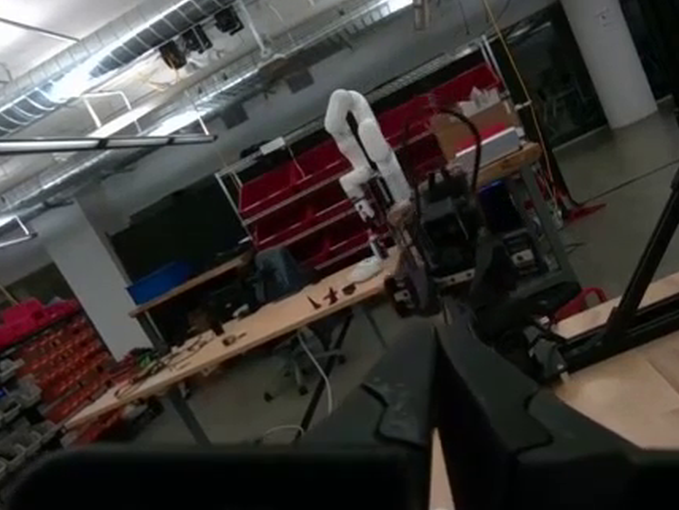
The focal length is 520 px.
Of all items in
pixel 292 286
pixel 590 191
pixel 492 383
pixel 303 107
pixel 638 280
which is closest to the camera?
pixel 492 383

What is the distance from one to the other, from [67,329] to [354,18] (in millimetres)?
3815

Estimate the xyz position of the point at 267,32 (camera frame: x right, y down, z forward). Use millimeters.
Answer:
(-617, -1935, 4575)

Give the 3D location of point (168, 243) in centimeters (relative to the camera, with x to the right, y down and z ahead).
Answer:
(-164.2, -10.5, 520.0)

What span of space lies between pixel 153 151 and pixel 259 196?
4.087ft

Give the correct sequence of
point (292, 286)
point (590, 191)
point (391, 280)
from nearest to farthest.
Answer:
point (391, 280), point (292, 286), point (590, 191)

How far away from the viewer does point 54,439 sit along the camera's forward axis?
4096 millimetres

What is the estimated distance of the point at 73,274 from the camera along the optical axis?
5.34m

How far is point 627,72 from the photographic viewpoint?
474.7 centimetres

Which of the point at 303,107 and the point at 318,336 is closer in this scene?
the point at 318,336

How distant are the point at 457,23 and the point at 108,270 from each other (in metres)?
4.19

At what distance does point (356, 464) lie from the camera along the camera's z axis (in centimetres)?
3.5

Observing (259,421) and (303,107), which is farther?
(303,107)

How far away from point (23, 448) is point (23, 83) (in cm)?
267.5

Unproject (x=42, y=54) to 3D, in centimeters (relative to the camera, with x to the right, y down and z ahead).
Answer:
(-219.1, -148.2, 405.0)

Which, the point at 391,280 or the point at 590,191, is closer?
the point at 391,280

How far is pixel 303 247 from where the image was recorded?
16.077 ft

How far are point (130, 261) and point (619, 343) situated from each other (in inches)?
201.63

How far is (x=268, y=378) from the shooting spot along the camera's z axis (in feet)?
13.82

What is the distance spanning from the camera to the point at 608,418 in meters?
0.62

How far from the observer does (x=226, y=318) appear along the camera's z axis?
3418 millimetres

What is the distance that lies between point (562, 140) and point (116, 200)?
452.1 cm

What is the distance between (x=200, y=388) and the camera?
4.95 metres
